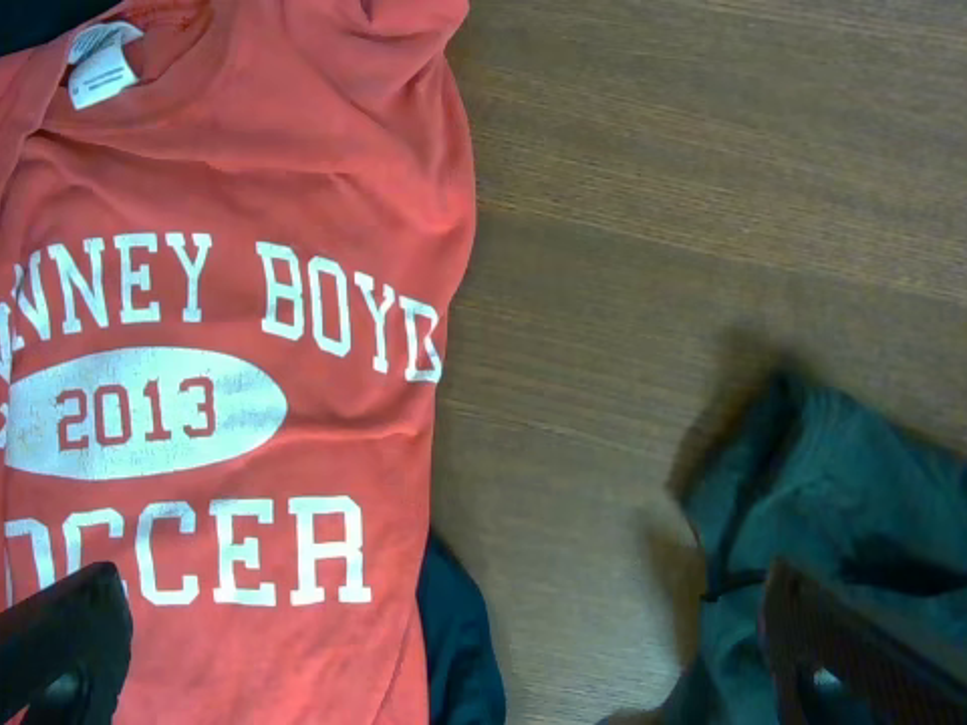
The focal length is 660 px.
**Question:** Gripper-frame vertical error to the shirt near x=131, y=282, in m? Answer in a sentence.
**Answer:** In the gripper's frame, the vertical correction needed to align with the shirt near x=131, y=282 is 0.026 metres down.

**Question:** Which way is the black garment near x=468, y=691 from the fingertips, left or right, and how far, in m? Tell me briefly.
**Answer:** Just about 0.010 metres to the right.

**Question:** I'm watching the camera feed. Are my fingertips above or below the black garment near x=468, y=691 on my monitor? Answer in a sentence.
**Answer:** The fingertips appear above the black garment near x=468, y=691 in the picture.

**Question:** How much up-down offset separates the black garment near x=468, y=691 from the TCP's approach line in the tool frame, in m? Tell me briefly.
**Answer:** A correction of 0.205 metres down.

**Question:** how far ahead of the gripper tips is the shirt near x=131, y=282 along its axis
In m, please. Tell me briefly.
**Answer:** Looks like 0.214 metres.

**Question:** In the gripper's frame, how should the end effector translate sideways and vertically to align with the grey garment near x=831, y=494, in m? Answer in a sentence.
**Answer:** You'd move 0.184 metres to the right and 0.122 metres down.

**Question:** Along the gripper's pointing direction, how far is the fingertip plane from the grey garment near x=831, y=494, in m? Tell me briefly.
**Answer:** Approximately 0.184 metres.

